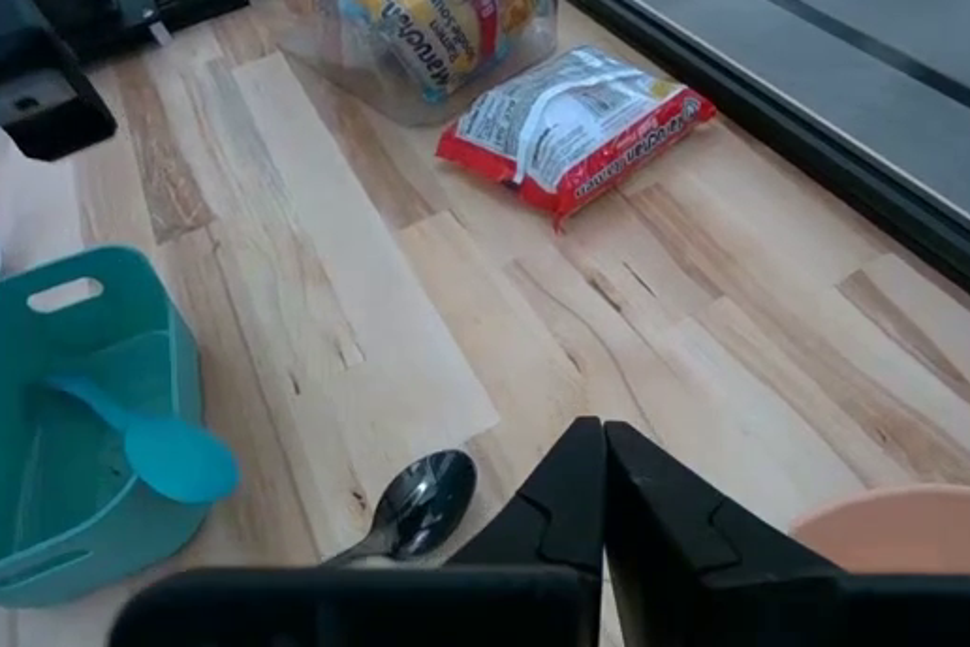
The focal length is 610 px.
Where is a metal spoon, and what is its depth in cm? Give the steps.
Location: (427, 495)
Edges: (382, 499), (438, 546)
Span in the image = √((438 − 382)² + (546 − 499)²) = 73 px
Physical span ≈ 3.1 cm
Distance = focal length × physical span / span in the image = 610 × 3.1 / 73 = 25.9 cm
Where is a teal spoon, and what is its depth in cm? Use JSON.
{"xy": [181, 459], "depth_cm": 22.8}
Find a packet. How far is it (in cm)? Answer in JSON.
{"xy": [566, 128], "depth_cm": 33.9}
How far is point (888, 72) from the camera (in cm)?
184.1
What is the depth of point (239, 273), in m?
0.363
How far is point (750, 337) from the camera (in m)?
0.298
